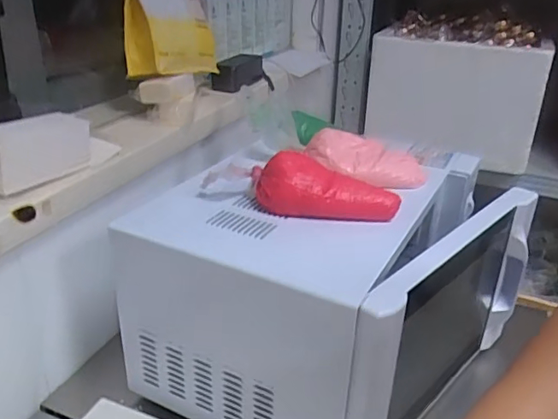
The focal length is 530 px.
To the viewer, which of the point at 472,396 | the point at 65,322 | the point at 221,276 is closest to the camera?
the point at 221,276

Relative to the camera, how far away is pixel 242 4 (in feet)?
3.71

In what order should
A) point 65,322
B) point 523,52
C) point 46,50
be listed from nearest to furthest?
point 65,322, point 523,52, point 46,50

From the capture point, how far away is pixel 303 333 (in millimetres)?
523

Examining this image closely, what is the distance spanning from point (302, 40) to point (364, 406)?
1079 mm

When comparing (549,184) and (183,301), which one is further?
(549,184)

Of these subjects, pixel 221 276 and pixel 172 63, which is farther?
pixel 172 63

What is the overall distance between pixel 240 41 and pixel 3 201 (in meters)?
0.75

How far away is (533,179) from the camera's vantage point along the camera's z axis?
1404mm

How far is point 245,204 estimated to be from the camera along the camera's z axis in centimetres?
64.7

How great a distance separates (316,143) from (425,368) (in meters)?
0.33

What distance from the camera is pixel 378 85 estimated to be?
52.49 inches

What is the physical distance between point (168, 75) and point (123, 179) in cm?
20.0

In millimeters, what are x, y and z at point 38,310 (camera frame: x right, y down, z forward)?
(-292, 123, 647)

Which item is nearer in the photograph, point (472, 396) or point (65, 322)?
point (65, 322)

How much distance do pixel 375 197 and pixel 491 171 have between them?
36.09 inches

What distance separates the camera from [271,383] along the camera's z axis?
1.876 feet

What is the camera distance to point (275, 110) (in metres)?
0.74

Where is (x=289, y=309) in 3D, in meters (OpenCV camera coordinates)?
(0.010, 0.097, 0.517)

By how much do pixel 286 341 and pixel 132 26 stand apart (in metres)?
0.52

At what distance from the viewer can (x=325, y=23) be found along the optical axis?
140.2 centimetres

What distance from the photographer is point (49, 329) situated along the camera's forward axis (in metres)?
0.67

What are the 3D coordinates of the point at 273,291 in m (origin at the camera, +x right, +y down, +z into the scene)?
(-0.006, 0.079, 0.516)
